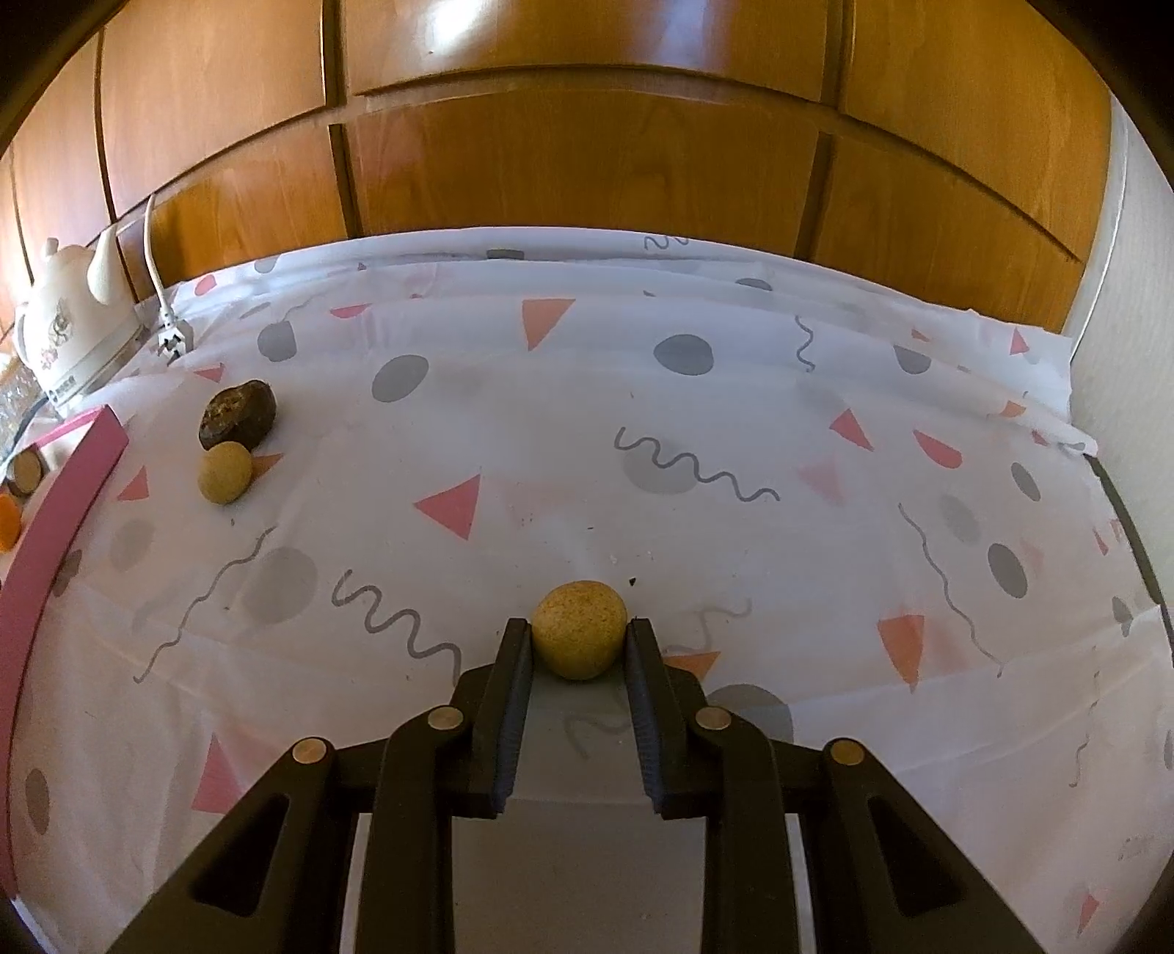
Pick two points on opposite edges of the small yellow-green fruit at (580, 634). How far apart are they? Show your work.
True size ≈ 2.6 cm
Opposite edges: (574, 582), (586, 679)
Size in the image = √((586 - 574)² + (679 - 582)²) = 98 px
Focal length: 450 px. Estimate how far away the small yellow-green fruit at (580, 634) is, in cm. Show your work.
Depth = focal length · true size / size in the image = 450 · 2.6 / 98 = 11.9 cm
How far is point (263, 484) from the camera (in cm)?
15.9
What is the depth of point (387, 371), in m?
0.205
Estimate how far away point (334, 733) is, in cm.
10.0
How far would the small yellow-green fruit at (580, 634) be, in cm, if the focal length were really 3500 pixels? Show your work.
Depth = focal length · true size / size in the image = 3500 · 2.6 / 98 = 92.9 cm
